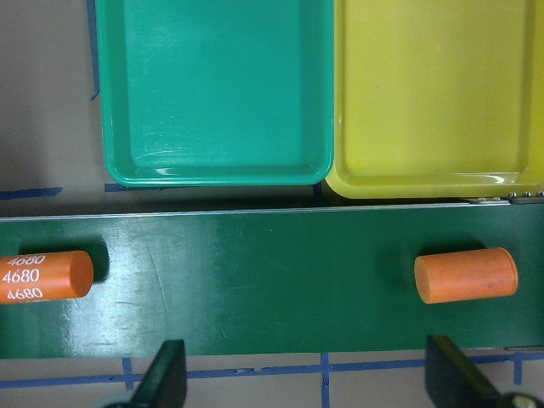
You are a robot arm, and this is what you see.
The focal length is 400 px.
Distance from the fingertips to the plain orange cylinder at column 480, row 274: 28.8 centimetres.
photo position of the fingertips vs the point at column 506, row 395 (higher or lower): Higher.
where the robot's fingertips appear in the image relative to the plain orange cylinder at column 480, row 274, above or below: Below.
